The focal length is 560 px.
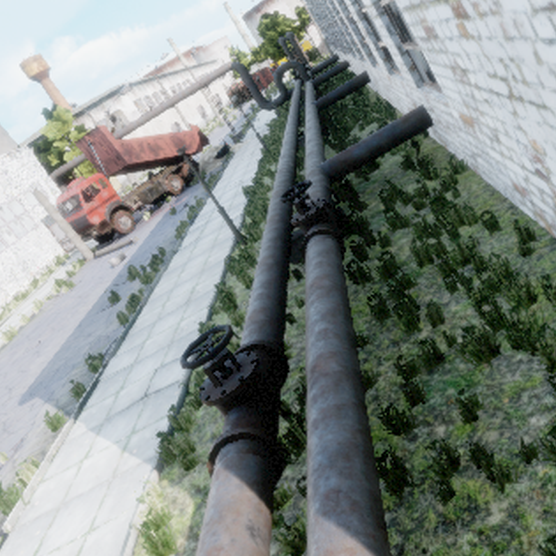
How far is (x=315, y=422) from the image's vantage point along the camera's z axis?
17.2ft

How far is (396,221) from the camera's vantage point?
10920 mm

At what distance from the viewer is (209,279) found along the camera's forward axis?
51.3 feet

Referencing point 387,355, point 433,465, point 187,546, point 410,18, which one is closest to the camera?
point 433,465

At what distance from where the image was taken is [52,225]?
39864mm

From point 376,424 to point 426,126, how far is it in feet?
28.4

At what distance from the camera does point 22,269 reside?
35524mm

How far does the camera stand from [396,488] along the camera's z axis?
5.73 m

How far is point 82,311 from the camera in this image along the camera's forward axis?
70.3 ft

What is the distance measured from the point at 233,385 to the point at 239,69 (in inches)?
1465

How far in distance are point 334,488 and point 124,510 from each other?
16.6 ft

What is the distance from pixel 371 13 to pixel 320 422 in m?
10.8

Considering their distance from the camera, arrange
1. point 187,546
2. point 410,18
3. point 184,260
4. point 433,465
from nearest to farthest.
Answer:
point 433,465, point 187,546, point 410,18, point 184,260

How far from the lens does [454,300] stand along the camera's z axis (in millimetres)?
7936

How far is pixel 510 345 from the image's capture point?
6.36 meters

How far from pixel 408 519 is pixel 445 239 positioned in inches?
208

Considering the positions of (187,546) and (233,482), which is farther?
(187,546)

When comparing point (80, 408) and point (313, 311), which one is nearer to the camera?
point (313, 311)

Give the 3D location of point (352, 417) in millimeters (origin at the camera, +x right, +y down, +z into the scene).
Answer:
(667, 1175, 5156)

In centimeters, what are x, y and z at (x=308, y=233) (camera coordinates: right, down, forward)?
(55, -84, 989)

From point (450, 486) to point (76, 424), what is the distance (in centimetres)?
898

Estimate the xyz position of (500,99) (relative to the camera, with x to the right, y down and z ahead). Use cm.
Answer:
(266, -214, 634)
